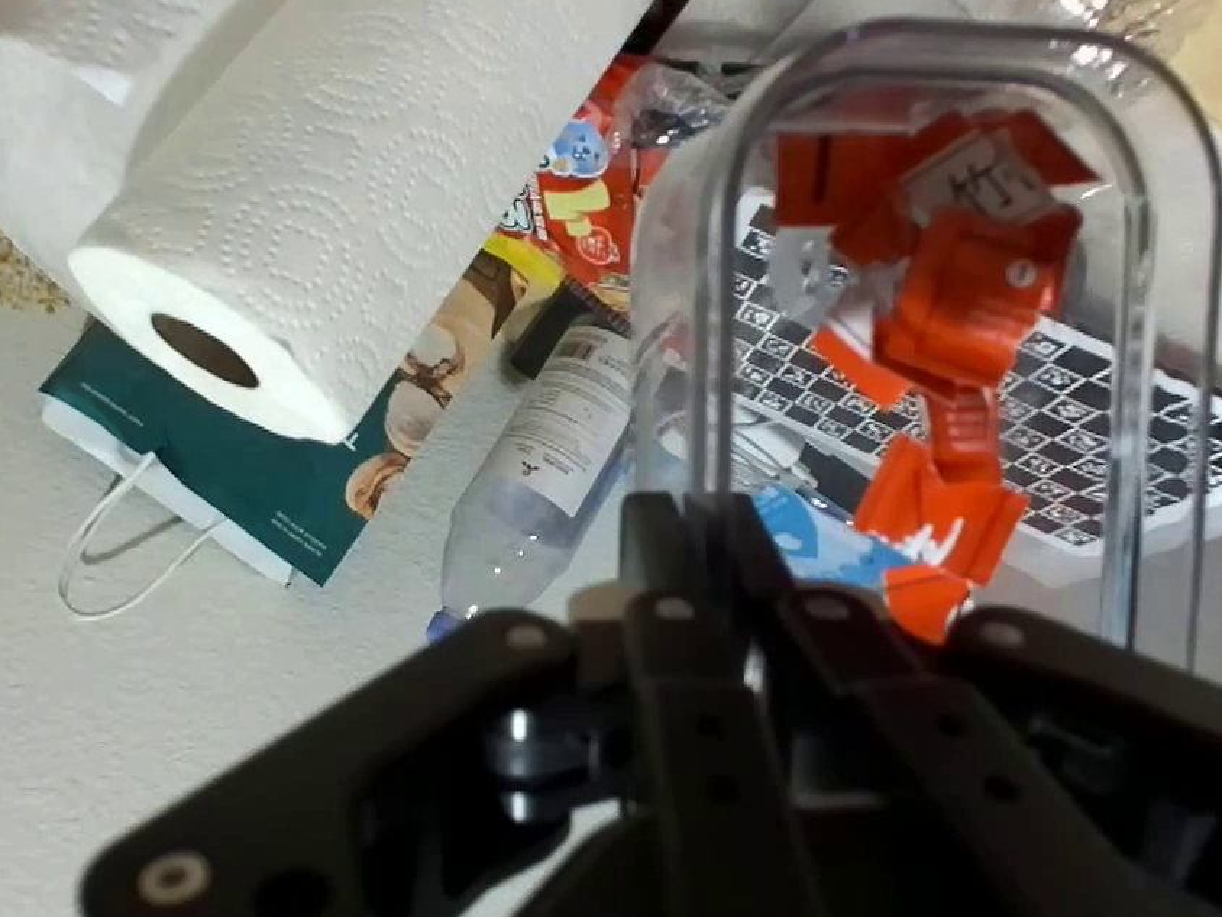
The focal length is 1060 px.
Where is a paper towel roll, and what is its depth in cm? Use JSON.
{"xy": [288, 233], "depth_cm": 33.5}
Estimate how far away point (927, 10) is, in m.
0.40
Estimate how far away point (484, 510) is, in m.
0.65
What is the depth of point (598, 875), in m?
0.09
